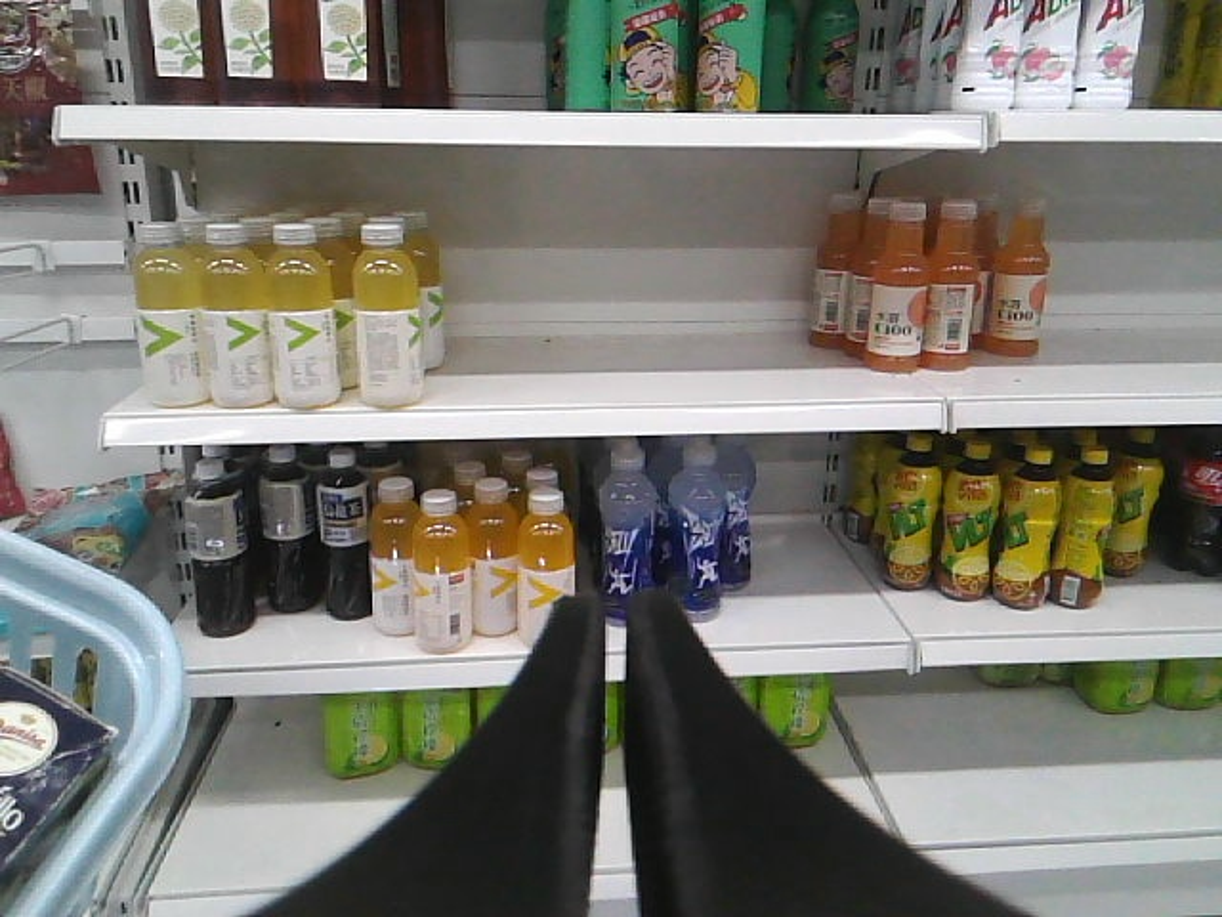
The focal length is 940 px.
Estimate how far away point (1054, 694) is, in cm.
143.0
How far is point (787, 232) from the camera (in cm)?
126.7
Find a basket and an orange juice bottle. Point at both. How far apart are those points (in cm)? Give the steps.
Basket: pixel (62, 606), depth ≈ 31.7 cm
Orange juice bottle: pixel (1020, 266), depth ≈ 117.1 cm
Gap across the image ≈ 73.9 cm
Depth gap = 117.1 - 31.7 = 85.4 cm
Total distance = sqrt(gap across the image^2 + depth gap^2) = sqrt(73.9^2 + 85.4^2) = 112.9 cm
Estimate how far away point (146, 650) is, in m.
0.305
